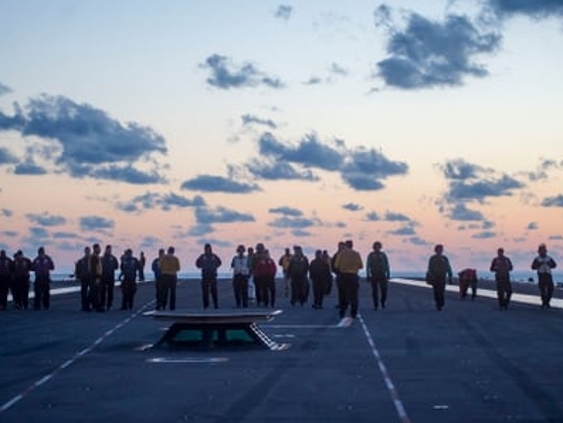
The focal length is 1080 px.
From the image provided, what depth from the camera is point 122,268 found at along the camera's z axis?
118ft

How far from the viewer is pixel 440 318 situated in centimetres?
3072

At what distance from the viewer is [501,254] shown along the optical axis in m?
36.2

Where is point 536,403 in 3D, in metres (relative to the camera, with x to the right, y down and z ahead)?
(2.96, 2.23, 12.48)

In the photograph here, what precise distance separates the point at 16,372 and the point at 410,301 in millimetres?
29986

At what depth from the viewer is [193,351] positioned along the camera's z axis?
2014cm

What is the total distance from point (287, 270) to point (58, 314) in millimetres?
9866

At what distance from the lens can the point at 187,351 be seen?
792 inches

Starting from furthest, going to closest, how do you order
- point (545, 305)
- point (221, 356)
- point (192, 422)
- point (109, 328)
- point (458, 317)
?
point (545, 305) → point (458, 317) → point (109, 328) → point (221, 356) → point (192, 422)

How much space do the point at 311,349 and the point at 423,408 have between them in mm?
8024

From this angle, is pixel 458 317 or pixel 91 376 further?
pixel 458 317

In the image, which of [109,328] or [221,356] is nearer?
[221,356]

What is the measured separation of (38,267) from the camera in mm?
37516

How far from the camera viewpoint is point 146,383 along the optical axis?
1473 centimetres

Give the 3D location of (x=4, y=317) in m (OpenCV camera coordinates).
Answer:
(-8.28, 3.16, 32.61)

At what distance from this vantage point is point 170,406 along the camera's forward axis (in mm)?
12417

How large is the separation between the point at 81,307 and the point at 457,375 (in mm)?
25365

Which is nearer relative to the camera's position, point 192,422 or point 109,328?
point 192,422

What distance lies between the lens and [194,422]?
36.8 ft

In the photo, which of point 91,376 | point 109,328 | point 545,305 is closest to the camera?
point 91,376

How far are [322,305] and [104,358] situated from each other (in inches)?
840

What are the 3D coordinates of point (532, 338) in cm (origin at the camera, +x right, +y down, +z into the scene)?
(533, 269, 2285)

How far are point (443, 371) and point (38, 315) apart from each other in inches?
782
